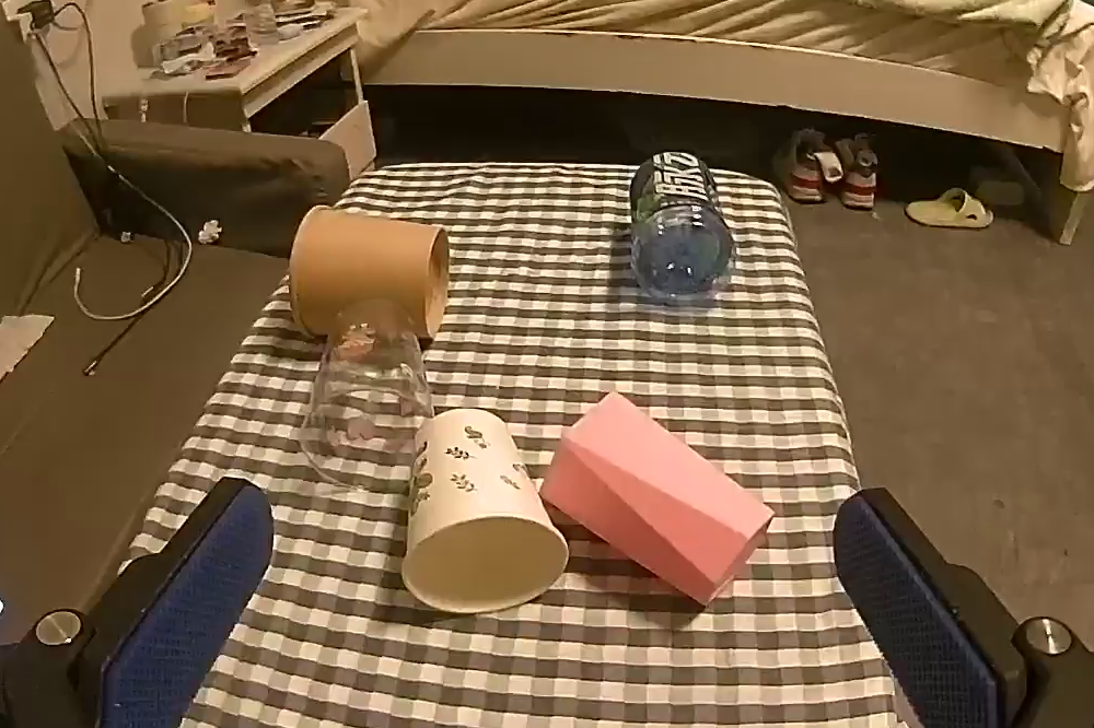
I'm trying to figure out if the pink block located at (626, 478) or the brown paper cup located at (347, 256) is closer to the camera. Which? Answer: the pink block
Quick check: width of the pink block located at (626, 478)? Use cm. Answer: 6 cm
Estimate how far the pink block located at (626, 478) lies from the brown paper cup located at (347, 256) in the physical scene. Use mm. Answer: 221 mm
